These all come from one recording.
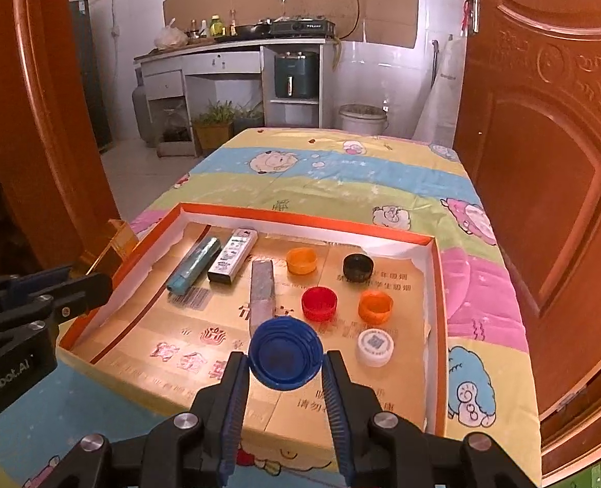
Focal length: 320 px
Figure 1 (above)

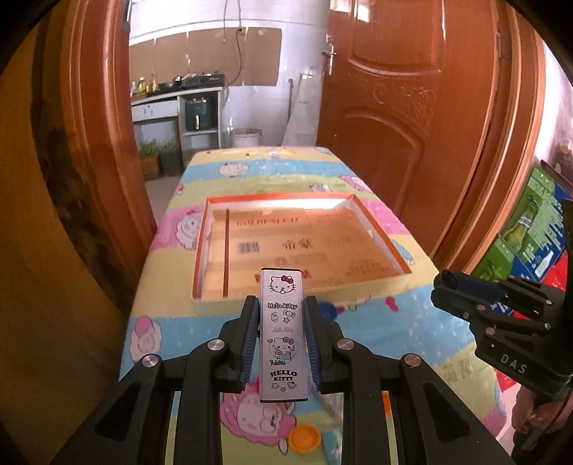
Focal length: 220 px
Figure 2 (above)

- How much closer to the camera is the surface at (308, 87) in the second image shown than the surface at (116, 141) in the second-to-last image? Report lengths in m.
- 1.143 meters
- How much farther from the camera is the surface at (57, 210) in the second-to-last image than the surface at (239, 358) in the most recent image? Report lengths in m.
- 0.223 meters
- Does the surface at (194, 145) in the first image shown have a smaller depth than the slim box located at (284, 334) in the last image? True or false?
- False
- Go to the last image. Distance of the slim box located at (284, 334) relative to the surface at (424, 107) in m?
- Approx. 0.795 meters
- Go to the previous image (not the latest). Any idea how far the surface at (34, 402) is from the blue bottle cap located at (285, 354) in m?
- Approx. 0.261 meters
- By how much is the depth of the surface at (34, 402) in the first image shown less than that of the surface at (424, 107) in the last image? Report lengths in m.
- 0.331 meters
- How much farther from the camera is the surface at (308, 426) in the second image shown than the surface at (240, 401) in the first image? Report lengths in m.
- 0.069 meters
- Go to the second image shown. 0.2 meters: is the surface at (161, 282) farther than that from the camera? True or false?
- True
